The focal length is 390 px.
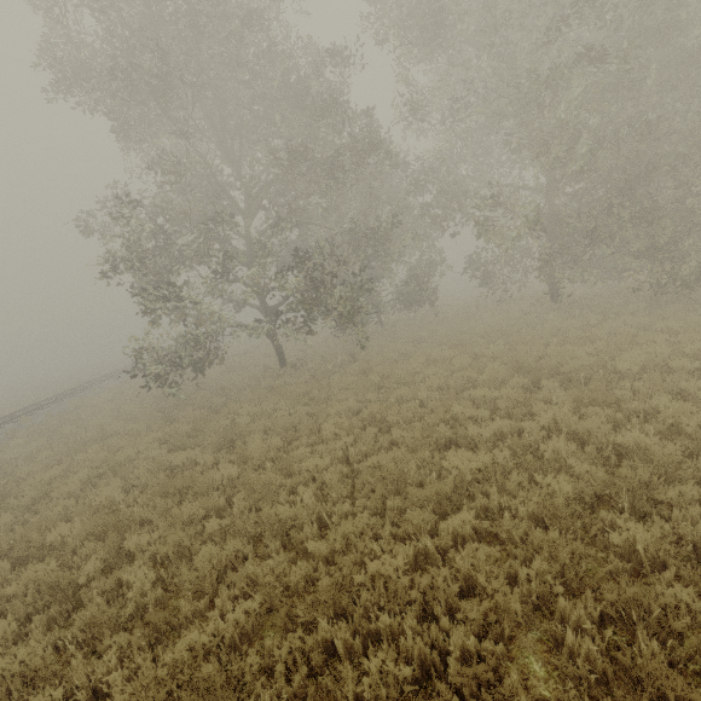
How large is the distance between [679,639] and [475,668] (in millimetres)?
1996

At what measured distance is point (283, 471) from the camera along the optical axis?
319 inches

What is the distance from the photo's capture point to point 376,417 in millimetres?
9895

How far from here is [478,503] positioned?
5.85 metres

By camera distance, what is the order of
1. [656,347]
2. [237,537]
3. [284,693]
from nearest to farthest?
[284,693], [237,537], [656,347]

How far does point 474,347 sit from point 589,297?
7.91m

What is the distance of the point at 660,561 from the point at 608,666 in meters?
1.62

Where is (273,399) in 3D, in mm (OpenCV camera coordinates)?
(-2714, 1728, 13880)

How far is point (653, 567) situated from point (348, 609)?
3374mm

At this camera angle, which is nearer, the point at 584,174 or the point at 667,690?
the point at 667,690

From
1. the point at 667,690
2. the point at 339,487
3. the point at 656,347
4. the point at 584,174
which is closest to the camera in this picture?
the point at 667,690

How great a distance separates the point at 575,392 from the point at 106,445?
1382 cm

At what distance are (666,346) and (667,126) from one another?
8433mm

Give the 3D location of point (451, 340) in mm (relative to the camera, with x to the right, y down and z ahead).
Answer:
(4185, -439, 15874)

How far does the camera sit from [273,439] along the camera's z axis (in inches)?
387

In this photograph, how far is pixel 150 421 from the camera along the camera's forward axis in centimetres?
1529

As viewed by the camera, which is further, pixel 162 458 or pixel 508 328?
pixel 508 328

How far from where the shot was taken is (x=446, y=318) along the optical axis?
75.9 ft

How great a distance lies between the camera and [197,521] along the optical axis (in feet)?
23.4

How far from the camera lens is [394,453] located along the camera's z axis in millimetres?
7605

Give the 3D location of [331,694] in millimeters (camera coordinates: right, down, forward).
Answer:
(-174, 3287, 3794)

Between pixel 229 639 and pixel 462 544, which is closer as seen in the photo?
pixel 229 639

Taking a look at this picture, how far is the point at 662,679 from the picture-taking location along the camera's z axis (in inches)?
112
